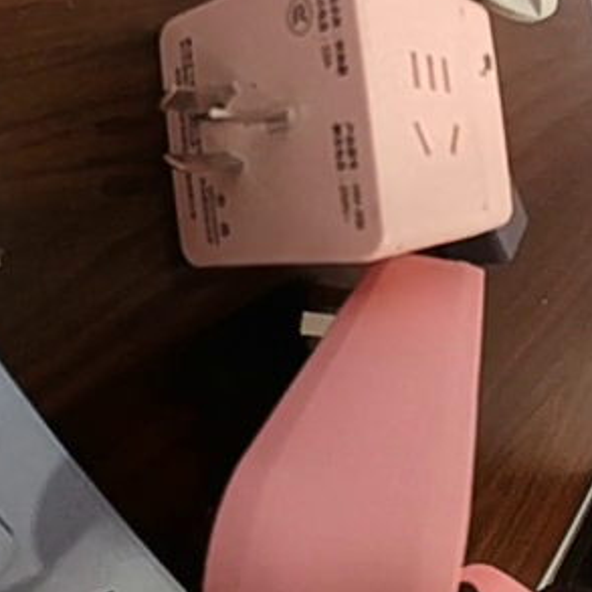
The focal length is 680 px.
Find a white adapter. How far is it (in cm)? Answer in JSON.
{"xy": [334, 102], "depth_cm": 12.5}
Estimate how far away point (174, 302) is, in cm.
15.9
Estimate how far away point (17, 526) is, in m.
0.097
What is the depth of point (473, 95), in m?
0.152
